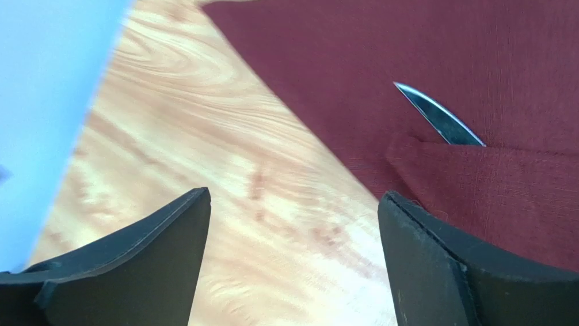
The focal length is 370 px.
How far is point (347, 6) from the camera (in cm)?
34.2
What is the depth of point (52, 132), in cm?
54.2
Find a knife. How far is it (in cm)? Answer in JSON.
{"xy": [450, 127], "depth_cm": 27.8}
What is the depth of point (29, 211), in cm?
56.1
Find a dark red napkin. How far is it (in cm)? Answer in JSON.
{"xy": [519, 31], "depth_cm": 26.6}
